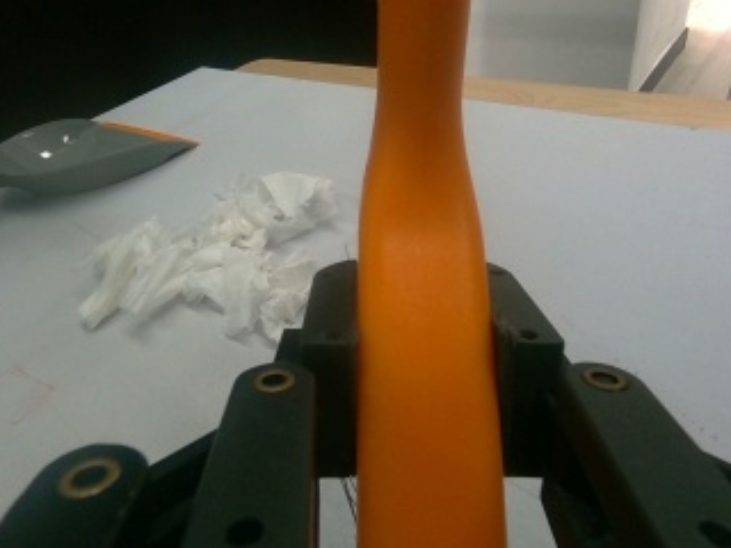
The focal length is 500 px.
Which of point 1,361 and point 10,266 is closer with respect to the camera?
point 1,361

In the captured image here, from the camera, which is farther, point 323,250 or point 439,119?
point 323,250

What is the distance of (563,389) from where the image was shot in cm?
7.1

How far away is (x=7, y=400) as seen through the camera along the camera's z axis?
0.840 feet

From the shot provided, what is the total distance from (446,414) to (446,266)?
25 millimetres

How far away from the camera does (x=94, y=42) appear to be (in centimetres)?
78.7

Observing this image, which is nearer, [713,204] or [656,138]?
[713,204]

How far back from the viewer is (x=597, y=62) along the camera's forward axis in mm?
1553

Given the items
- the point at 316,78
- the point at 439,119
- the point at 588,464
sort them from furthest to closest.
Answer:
1. the point at 316,78
2. the point at 439,119
3. the point at 588,464

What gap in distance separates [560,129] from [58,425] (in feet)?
1.243

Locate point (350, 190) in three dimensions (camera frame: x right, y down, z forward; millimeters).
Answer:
(-11, -61, 364)

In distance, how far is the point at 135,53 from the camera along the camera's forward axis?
2.634 feet

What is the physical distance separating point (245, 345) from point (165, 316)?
62 millimetres

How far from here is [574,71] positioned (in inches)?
63.46

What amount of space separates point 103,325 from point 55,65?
28.17 inches

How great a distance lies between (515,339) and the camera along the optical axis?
0.075 metres

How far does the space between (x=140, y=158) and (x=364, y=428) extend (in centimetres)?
43.1

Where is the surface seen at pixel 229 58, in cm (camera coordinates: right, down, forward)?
(-23.3, -37.0, 84.7)

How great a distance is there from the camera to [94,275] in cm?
33.3

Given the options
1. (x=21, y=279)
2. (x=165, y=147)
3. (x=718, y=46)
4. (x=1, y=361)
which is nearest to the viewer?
(x=1, y=361)

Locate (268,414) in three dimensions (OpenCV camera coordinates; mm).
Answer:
(-12, 18, 64)

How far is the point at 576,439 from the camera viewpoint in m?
0.065

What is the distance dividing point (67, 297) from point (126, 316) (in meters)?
0.057
